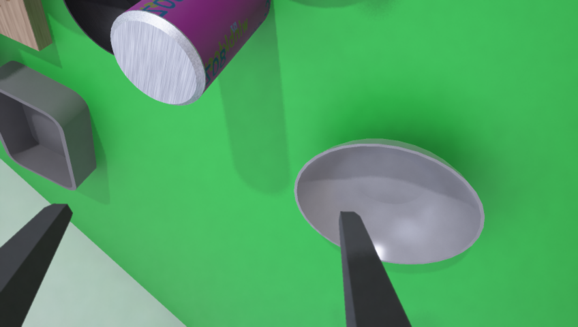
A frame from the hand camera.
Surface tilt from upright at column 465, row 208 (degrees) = 38 deg
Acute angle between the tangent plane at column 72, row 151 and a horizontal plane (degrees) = 90 deg
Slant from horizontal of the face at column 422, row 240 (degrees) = 52 deg
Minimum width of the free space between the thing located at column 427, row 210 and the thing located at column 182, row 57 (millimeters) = 116 mm
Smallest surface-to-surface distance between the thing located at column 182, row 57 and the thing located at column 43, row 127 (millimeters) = 263 mm
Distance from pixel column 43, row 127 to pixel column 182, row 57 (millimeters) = 477 mm
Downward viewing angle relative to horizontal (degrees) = 40 deg
